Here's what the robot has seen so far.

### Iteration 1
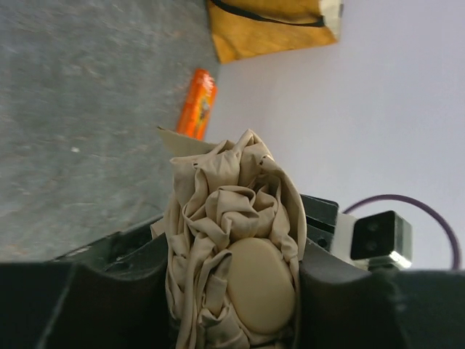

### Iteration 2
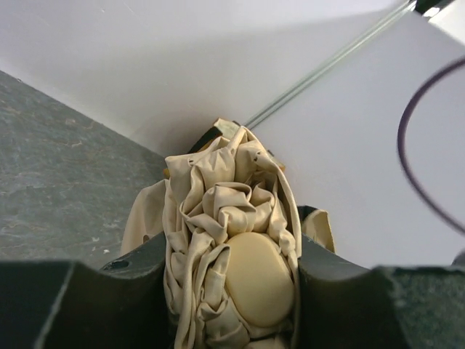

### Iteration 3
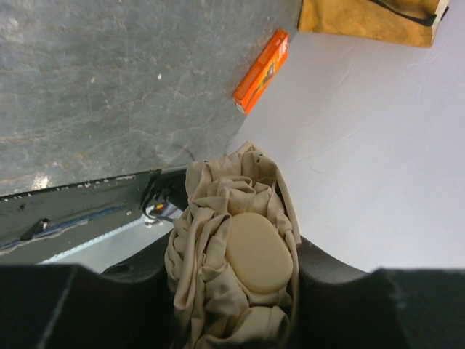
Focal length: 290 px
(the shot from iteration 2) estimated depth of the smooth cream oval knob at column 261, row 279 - 7.8cm
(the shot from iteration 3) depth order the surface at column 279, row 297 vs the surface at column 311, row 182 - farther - the surface at column 311, row 182
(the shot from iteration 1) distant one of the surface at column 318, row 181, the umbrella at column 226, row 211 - the surface at column 318, row 181
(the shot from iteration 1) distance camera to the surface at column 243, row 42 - 68.9cm
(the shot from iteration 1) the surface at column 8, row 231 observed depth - 30.7cm
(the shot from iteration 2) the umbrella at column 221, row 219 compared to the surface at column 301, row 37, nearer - the umbrella at column 221, row 219
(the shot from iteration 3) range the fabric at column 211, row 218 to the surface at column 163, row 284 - 2.8cm
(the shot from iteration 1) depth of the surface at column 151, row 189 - 59.0cm
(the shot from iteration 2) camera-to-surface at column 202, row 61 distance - 72.5cm
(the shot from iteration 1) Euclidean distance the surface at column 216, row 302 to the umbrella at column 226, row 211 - 2.7cm
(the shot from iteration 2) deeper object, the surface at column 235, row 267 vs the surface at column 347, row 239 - the surface at column 347, row 239
